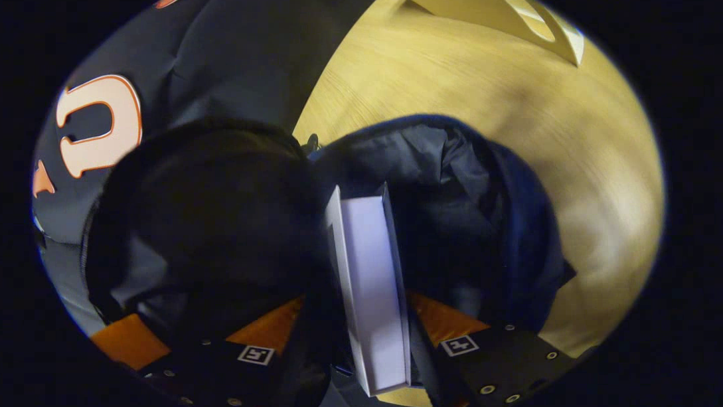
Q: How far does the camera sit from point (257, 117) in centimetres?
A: 39.2 cm
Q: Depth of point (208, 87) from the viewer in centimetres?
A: 25.0 cm
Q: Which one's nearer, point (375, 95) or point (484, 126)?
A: Point (484, 126)
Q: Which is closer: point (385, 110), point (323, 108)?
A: Point (385, 110)
